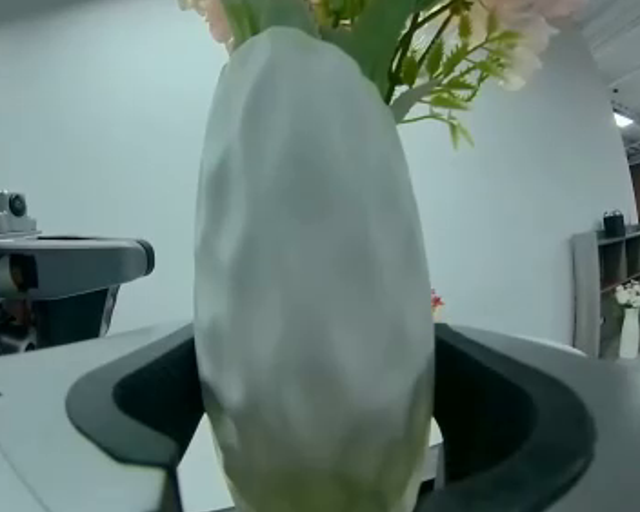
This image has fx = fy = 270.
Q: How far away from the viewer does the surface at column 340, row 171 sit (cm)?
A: 6.9 centimetres
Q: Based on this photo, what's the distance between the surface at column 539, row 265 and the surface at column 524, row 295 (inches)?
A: 6.3 inches
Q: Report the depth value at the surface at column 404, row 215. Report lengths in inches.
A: 3.1 inches
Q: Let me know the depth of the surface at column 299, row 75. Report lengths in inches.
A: 2.6 inches
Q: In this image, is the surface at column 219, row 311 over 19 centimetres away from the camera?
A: no
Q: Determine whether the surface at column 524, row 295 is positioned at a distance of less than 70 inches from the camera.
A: yes
